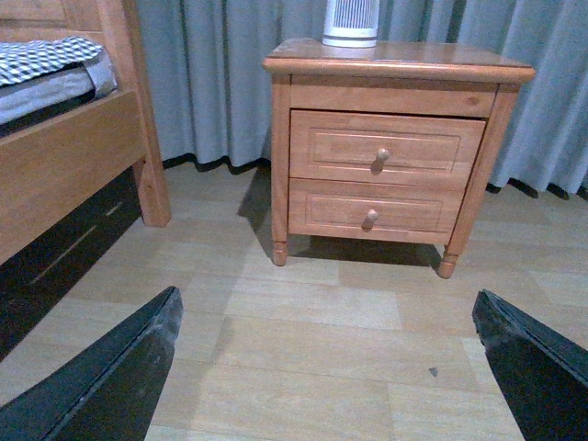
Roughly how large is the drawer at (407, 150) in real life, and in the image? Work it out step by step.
True span ≈ 36.1 cm
Opposite edges: (290, 142), (475, 155)
Apparent span = √((475 − 290)² + (155 − 142)²) = 185 px
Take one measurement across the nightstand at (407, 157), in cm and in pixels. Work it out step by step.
True span ≈ 43.3 cm
Opposite edges: (272, 147), (493, 164)
Apparent span = √((493 − 272)² + (164 − 147)²) = 222 px
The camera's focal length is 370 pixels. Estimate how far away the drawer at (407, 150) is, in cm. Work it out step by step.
Distance from the camera = focal length × true span / apparent span = 370 × 36.1 / 185 = 72.2 cm
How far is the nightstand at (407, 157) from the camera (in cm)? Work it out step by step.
Distance from the camera = focal length × true span / apparent span = 370 × 43.3 / 222 = 72.2 cm
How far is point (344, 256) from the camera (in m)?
0.97
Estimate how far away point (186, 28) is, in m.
1.05
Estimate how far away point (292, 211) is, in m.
0.81
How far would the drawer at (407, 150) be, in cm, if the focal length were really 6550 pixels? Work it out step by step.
Distance from the camera = focal length × true span / apparent span = 6550 × 36.1 / 185 = 1278.1 cm
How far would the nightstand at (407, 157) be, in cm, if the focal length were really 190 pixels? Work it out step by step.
Distance from the camera = focal length × true span / apparent span = 190 × 43.3 / 222 = 37.1 cm
